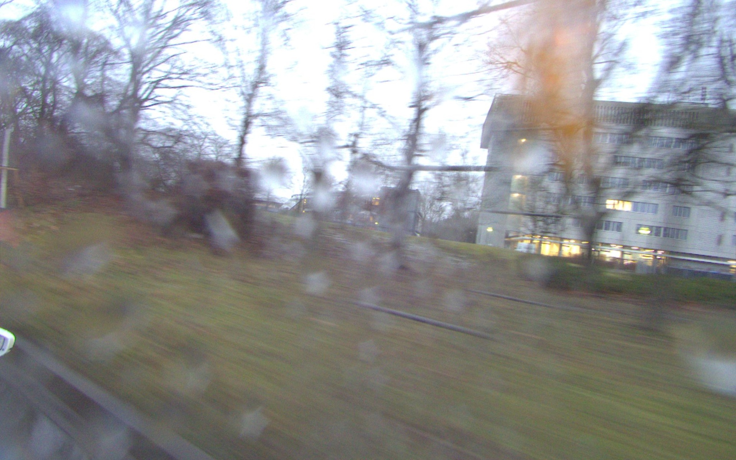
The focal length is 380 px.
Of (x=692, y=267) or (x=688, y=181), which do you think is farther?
(x=692, y=267)

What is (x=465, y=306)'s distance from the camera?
8.47m

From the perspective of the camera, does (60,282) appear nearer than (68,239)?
Yes

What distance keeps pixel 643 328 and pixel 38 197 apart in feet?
55.4

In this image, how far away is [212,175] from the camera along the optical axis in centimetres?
1176

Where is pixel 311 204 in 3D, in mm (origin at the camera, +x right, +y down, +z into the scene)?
(-1331, -787, 8618)

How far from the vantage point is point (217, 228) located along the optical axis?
1269 centimetres

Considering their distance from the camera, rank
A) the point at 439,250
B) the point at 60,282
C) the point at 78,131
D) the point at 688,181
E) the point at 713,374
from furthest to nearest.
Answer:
the point at 439,250
the point at 78,131
the point at 688,181
the point at 60,282
the point at 713,374

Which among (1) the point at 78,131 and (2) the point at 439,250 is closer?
(1) the point at 78,131

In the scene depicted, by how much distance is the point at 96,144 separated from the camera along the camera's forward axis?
11827 millimetres

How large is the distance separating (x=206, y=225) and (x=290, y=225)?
6.47 meters

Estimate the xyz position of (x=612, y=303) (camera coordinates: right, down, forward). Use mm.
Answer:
(7810, 1935, 12148)

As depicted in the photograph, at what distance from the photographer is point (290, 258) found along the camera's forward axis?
40.7 feet

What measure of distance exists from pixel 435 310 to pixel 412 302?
0.77m

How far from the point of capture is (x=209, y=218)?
10.6 meters

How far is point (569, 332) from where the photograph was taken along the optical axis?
6.71m

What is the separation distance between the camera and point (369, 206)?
4377 cm

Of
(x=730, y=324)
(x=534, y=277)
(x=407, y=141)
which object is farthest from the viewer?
(x=534, y=277)

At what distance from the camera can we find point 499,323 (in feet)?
22.8

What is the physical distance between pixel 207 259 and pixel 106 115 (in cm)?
621

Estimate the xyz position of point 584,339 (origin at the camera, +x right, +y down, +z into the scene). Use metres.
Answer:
(3.57, 1.59, 6.29)

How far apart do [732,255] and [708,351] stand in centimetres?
7707

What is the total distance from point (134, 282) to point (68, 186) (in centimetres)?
1131
